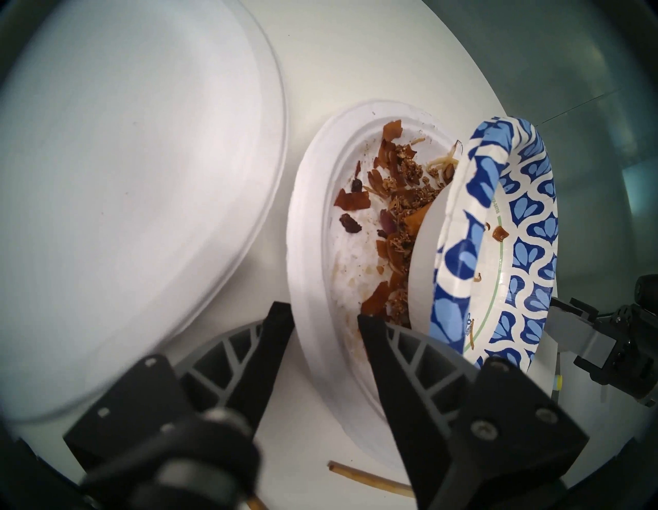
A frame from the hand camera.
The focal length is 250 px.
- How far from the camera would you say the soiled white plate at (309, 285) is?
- 10.4 centimetres.
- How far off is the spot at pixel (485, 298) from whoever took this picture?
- 19.0 centimetres.
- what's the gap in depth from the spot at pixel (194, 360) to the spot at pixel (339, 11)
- 12.9 centimetres.
